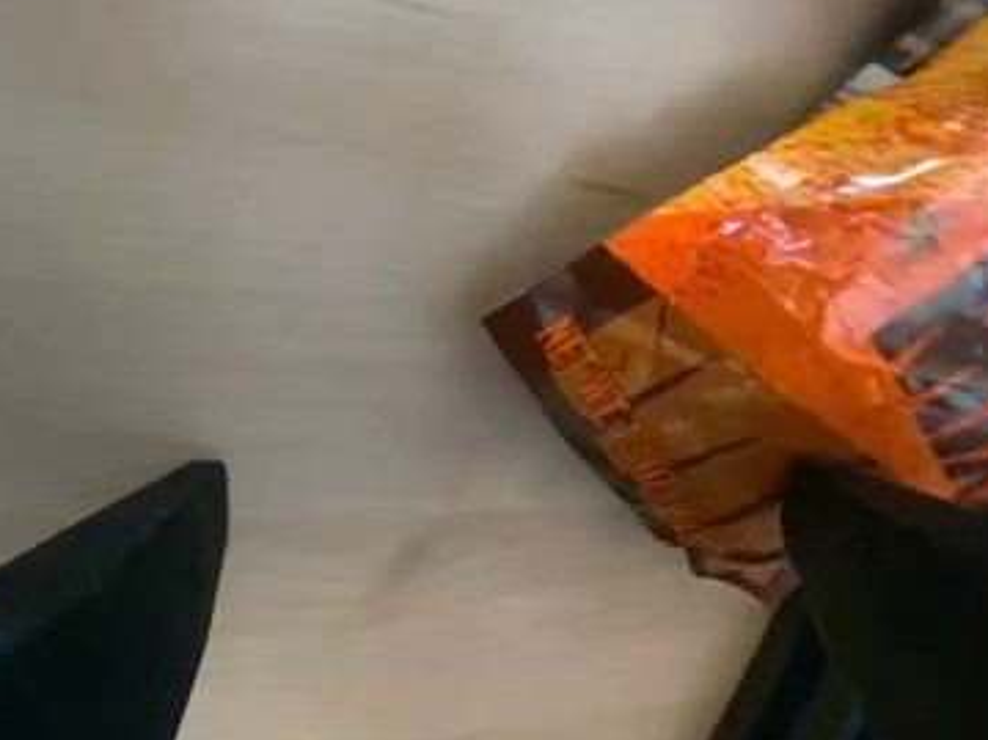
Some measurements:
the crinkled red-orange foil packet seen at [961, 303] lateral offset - Right 5.1 centimeters
